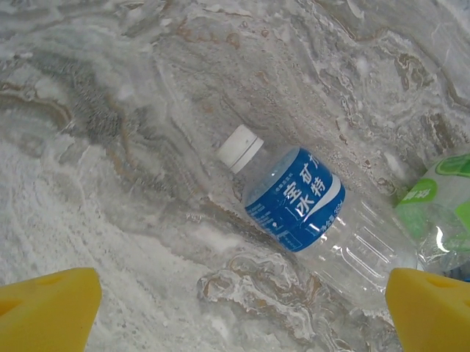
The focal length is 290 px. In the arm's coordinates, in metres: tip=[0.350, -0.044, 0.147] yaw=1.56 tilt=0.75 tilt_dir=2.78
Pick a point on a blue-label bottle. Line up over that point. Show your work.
Blue-label bottle: pixel (301, 202)
Spot straight below the gripper: (188, 264)
Gap right in the image ≈ 0.062 m
Gap up in the image ≈ 0.041 m
Image right, in the arm's axes = (cos(yaw), sin(yaw)) = (cos(1.56), sin(1.56)) = (0.011, 1.000)
Image up, in the arm's axes = (-sin(yaw), cos(yaw)) = (-1.000, 0.011)
Move = gap right × image right + gap up × image up = 0.062 × (0.011, 1.000) + 0.041 × (-1.000, 0.011) = (-0.040, 0.062) m
New position = tip + move = (0.350, -0.044) + (-0.040, 0.062) = (0.310, 0.018) m
Length of the move = √((-0.040)² + 0.062²) = 0.074 m
Lined up already (within 0.02 m)? 0.074 ≥ 0.02, so no
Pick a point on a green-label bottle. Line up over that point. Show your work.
Green-label bottle: pixel (440, 206)
Spot straight below the gripper: (188, 264)
Gap right in the image ≈ 0.194 m
Gap up in the image ≈ 0.045 m
Image right, in the arm's axes = (cos(yaw), sin(yaw)) = (cos(1.56), sin(1.56)) = (0.011, 1.000)
Image up, in the arm's axes = (-sin(yaw), cos(yaw)) = (-1.000, 0.011)
Move = gap right × image right + gap up × image up = 0.194 × (0.011, 1.000) + 0.045 × (-1.000, 0.011) = (-0.043, 0.194) m
New position = tip + move = (0.350, -0.044) + (-0.043, 0.194) = (0.307, 0.150) m
Length of the move = √((-0.043)² + 0.194²) = 0.199 m
Lined up already (within 0.02 m)? 0.199 ≥ 0.02, so no
